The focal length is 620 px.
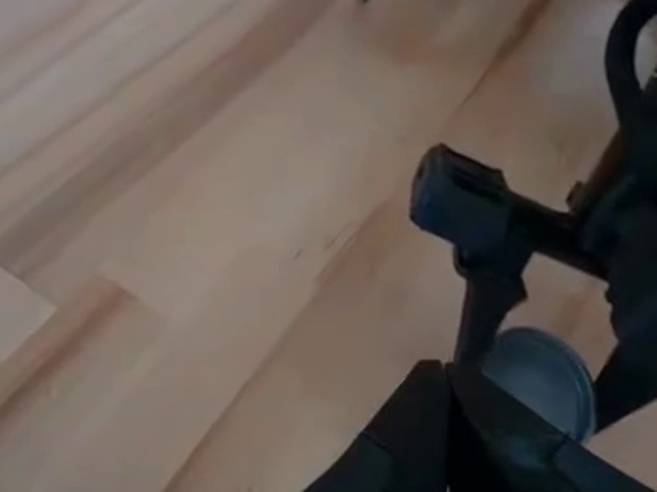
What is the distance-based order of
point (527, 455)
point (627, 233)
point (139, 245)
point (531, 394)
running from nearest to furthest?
point (527, 455) → point (627, 233) → point (531, 394) → point (139, 245)

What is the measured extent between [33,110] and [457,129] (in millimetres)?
256

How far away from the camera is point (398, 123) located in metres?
0.410

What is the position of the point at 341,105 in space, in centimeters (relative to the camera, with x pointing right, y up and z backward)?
(1.0, 9.1, -40.7)

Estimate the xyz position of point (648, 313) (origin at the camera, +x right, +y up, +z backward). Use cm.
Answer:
(10.7, -2.2, -19.3)

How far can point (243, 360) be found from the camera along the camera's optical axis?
312mm

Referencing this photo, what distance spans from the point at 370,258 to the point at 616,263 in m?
0.163

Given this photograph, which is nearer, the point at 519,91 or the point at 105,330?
the point at 105,330

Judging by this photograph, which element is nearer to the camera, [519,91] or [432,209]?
[432,209]

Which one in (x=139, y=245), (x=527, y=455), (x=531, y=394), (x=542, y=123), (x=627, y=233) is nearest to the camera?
(x=527, y=455)

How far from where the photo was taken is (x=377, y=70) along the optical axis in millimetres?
428

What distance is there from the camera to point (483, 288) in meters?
0.239

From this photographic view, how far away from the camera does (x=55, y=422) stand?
281mm

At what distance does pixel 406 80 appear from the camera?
16.95 inches

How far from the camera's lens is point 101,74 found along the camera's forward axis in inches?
14.84

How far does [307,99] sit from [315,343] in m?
0.165

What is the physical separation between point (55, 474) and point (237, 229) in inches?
5.82

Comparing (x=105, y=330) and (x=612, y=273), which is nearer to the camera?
(x=612, y=273)

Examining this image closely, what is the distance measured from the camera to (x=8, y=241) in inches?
12.50

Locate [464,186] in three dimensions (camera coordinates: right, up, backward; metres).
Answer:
(0.051, 0.022, -0.224)

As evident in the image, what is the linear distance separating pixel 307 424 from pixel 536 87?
310 mm

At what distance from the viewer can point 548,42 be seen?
486 mm

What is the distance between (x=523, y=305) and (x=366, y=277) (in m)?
0.100
